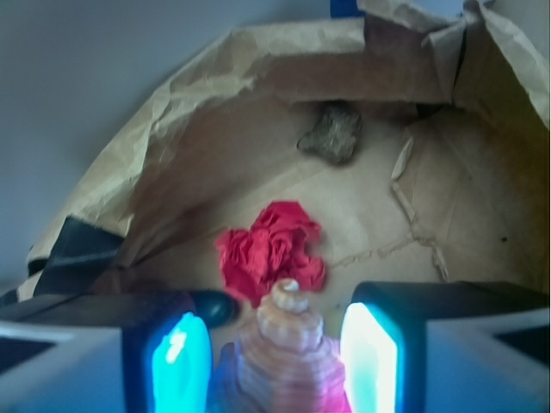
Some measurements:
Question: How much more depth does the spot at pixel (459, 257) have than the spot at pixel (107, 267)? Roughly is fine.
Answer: Around 4 cm

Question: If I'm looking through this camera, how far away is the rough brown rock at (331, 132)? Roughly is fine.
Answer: Around 17 cm

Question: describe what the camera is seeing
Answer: A gripper with glowing fingertips is at a spiral shell, with crumpled red paper, a rough stone and a dark rounded object on creased brown paper behind it.

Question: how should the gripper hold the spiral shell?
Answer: gently, with light pressure

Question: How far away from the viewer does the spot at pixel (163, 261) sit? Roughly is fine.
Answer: Around 21 cm

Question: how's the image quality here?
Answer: dim and a bit soft, with bright glare near the fingers

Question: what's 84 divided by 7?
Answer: 84 divided by 7 is 12.

